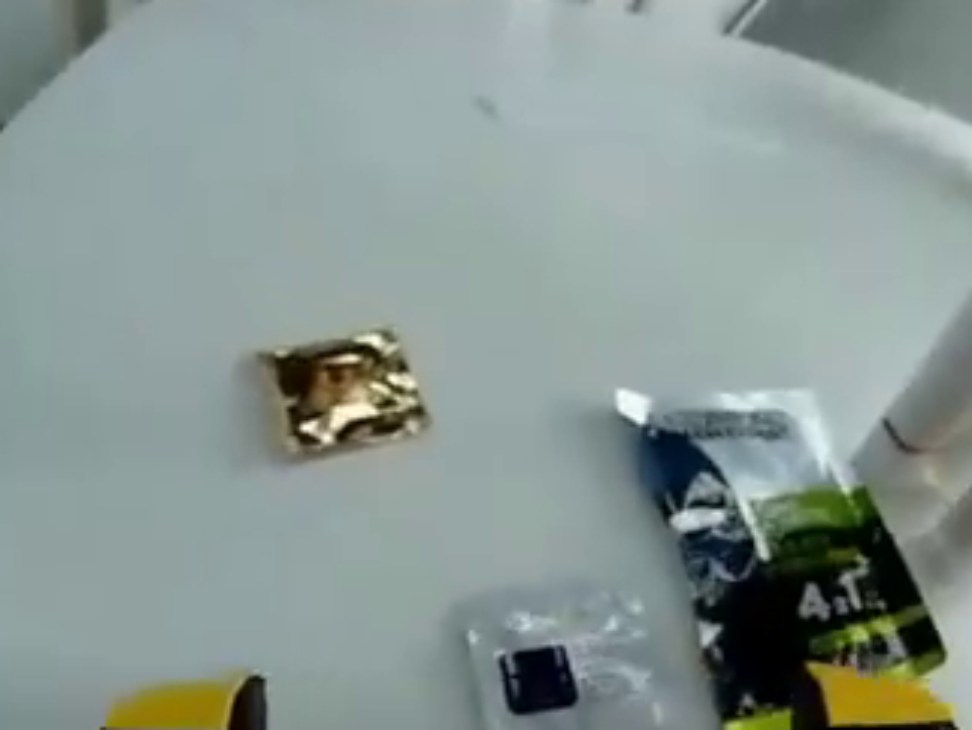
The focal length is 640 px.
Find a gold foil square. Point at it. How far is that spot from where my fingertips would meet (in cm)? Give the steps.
Where the fingertips would meet: at (494, 652), depth ≈ 12.4 cm
Gold foil square: at (346, 389), depth ≈ 26.5 cm
Ahead = object depth − fingertip depth = 26.5 − 12.4 = 14.1 cm
Right of the fingertips ≈ -6.5 cm
Down from the fingertips ≈ -5.7 cm
Distance = √(ahead² + right² + down²) = √(14.1² + (-6.5)² + (-5.7)²) = 16.5 cm
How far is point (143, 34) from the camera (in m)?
0.59
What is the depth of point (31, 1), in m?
1.45
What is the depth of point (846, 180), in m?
0.58
